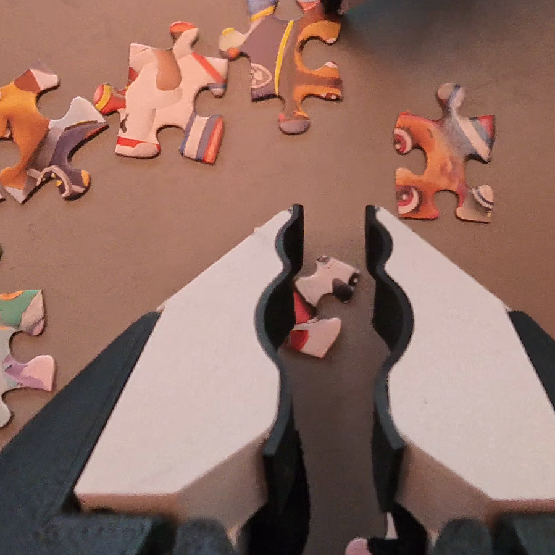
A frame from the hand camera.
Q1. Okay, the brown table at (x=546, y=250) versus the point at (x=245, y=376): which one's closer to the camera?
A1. the point at (x=245, y=376)

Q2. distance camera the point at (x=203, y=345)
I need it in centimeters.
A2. ~8.9 centimeters

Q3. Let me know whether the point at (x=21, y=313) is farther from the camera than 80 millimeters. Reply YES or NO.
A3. YES

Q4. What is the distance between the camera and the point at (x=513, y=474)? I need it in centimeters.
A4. ~6.3 centimeters

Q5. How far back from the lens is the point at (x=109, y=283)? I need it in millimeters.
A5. ~174 millimeters

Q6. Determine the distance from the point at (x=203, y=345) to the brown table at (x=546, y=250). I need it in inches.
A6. ~5.4 inches

